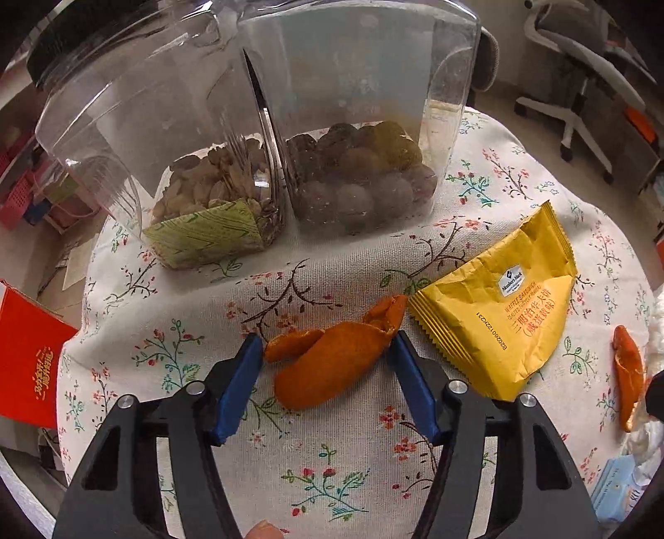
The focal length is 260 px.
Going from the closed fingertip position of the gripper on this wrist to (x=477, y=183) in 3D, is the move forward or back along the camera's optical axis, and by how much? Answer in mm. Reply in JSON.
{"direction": "forward", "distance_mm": 26}

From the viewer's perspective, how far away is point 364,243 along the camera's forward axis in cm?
13.0

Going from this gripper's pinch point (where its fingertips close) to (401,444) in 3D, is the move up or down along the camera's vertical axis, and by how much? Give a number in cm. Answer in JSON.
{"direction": "down", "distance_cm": 4.2}

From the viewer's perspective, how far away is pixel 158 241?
0.122 meters

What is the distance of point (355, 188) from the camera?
0.124 m

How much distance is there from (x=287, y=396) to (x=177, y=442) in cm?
5.5

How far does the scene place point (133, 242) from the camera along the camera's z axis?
163mm

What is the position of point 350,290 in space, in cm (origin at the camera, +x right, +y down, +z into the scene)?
(1.1, 0.8, 12.2)

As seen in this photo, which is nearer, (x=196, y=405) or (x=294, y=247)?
(x=196, y=405)

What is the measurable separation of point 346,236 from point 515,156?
0.635 ft

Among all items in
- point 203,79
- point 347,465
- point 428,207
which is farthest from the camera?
point 428,207

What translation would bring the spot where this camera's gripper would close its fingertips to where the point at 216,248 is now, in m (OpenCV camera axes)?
(-0.063, -0.050, 0.006)

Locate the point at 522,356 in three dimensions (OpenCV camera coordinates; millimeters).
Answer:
(96, 40, 94)

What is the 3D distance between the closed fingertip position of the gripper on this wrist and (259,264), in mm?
57

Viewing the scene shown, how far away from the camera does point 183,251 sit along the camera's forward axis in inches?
5.24

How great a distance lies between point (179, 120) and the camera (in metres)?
0.071

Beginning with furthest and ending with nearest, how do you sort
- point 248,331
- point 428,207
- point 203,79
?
point 428,207
point 248,331
point 203,79

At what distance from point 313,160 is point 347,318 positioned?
0.247 ft

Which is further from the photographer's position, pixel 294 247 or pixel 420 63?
pixel 294 247

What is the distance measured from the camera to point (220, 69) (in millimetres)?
63

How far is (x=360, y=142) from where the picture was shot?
99 millimetres

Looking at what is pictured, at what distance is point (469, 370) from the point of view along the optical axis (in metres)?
0.102

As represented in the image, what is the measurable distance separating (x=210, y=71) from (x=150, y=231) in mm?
90

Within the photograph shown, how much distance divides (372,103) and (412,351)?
0.099m

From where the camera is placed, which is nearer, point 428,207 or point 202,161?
point 202,161

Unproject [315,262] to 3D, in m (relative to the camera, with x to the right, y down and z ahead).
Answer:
(-0.006, -0.006, 0.124)
